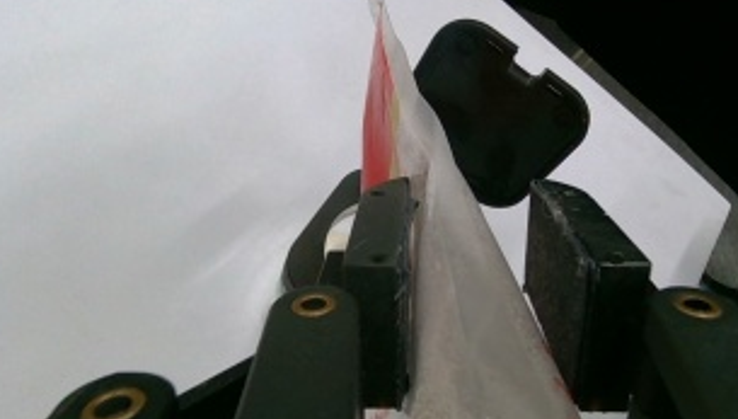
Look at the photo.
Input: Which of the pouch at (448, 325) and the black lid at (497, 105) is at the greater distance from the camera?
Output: The black lid sits farther back.
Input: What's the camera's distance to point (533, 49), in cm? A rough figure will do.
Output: Maybe 45 cm.
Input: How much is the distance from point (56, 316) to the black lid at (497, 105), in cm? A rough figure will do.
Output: Just about 23 cm.
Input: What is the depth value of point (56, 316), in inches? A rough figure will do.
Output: 10 in from the camera.
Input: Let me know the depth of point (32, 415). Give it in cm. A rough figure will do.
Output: Maybe 24 cm.
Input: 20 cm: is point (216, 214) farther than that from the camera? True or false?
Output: true
